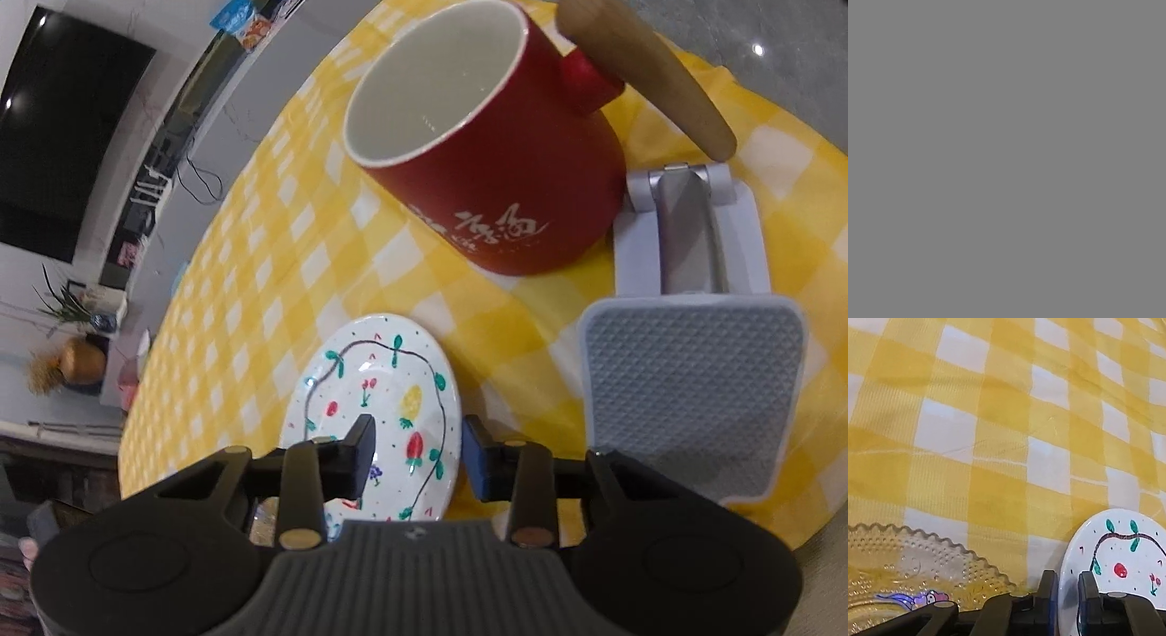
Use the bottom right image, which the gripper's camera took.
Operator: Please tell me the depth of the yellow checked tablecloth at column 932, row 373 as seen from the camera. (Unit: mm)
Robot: 177mm
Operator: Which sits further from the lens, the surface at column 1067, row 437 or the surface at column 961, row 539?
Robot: the surface at column 1067, row 437
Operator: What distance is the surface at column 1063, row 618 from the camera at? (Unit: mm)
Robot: 151mm
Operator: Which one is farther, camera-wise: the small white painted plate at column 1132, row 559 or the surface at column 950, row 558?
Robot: the small white painted plate at column 1132, row 559
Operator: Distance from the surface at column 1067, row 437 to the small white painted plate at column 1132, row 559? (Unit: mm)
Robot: 86mm
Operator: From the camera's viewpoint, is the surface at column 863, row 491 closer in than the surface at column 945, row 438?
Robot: yes
